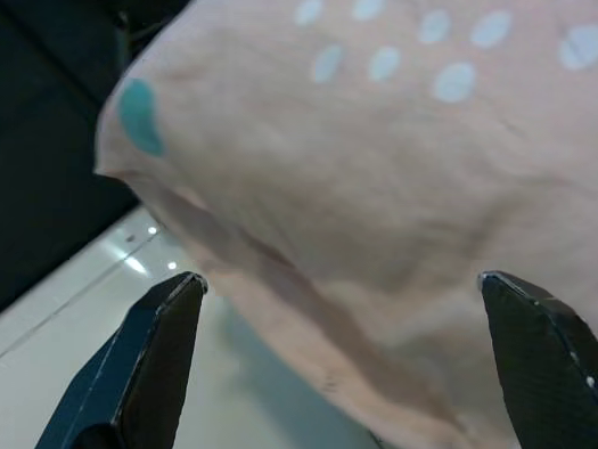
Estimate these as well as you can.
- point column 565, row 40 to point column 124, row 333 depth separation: 0.059 m.
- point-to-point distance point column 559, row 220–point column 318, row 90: 0.105 m.
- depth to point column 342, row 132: 0.188 m.
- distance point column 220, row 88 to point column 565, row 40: 0.150 m.
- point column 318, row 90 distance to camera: 0.194 m.
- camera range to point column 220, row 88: 0.230 m.
